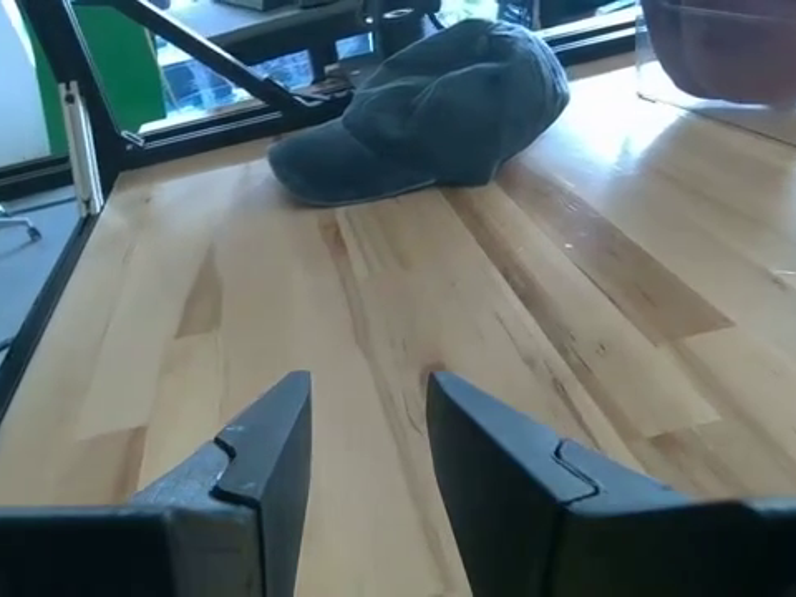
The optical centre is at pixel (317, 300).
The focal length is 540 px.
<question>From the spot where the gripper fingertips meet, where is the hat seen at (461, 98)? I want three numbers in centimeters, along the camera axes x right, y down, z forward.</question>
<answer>(9.4, -17.4, 30.2)</answer>
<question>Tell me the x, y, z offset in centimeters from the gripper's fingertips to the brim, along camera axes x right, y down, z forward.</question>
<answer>(-0.7, -12.7, 34.3)</answer>
